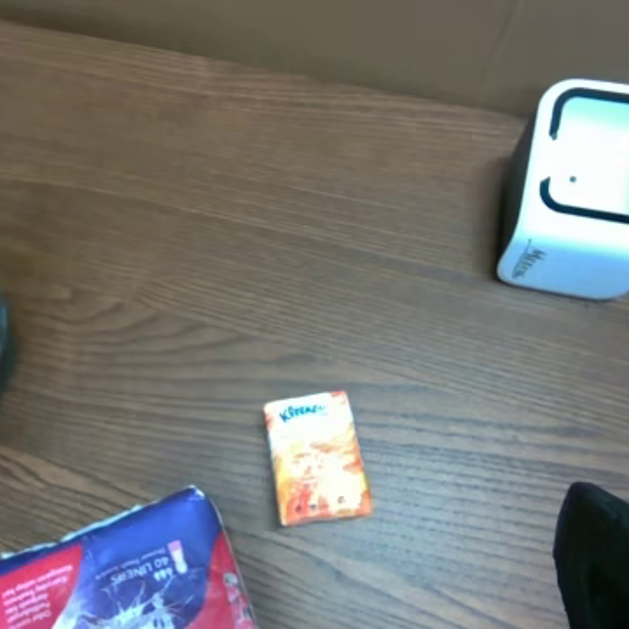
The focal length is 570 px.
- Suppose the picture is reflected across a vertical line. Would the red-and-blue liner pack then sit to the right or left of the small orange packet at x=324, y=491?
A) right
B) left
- A
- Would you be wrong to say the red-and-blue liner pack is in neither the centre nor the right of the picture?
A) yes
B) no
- B
